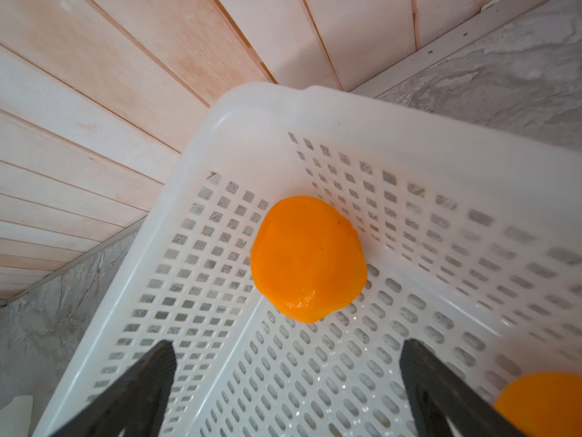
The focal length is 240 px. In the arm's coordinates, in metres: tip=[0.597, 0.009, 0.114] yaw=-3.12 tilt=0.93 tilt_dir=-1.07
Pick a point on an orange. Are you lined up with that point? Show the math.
Orange: pixel (308, 261)
Going straight down, the gripper lands at: (357, 334)
Offset right in the picture ≈ -0.008 m
Offset up in the picture ≈ 0.039 m
Picture right, in the arm's axes = (cos(yaw), sin(yaw)) = (cos(-3.12), sin(-3.12)) = (-1.000, -0.022)
Picture up, in the arm's axes = (-sin(yaw), cos(yaw)) = (0.022, -1.000)
Move = offset right × picture right + offset up × picture up = -0.008 × (-1.000, -0.022) + 0.039 × (0.022, -1.000) = (0.009, -0.039) m
Target = tip + move = (0.597, 0.009) + (0.009, -0.039) = (0.606, -0.030) m
Length of the move = √(0.009² + (-0.039)²) = 0.040 m
Lined up (within 0.02 m)? 0.040 ≥ 0.02, so no
